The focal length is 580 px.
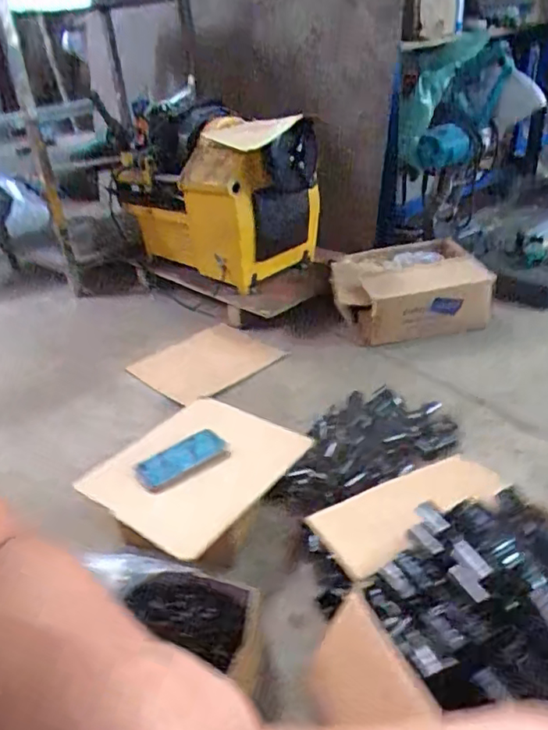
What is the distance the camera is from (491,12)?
1873mm

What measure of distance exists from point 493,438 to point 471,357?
0.359m

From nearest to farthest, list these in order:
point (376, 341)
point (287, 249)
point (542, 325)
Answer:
point (542, 325), point (376, 341), point (287, 249)

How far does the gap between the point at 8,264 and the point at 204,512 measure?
4.751 ft

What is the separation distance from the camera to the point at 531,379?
4.455 ft

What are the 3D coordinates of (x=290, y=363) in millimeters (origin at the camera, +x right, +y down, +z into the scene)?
(41, -5, 1410)

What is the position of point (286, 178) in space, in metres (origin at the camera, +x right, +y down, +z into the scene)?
(0.031, -0.479, 1.473)

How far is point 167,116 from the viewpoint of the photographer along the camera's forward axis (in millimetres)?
1750

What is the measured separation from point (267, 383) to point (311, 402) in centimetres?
12.9

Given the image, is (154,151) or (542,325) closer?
(542,325)

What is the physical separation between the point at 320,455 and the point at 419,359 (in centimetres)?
55.1

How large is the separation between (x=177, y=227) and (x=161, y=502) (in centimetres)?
94.7

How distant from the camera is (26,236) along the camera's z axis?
2025 millimetres

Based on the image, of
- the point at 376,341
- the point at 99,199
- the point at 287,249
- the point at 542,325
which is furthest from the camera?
the point at 99,199

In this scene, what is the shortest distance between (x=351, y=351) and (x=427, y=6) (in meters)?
1.158

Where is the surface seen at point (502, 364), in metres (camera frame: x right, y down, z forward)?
(0.549, -0.001, 1.384)

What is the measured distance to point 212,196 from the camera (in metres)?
1.543

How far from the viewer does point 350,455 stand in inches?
40.04

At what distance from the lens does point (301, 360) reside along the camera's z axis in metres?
1.426

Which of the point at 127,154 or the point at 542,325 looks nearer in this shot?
the point at 542,325

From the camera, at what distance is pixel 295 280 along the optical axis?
1601mm

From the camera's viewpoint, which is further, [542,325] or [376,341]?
[376,341]

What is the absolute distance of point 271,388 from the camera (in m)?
1.329
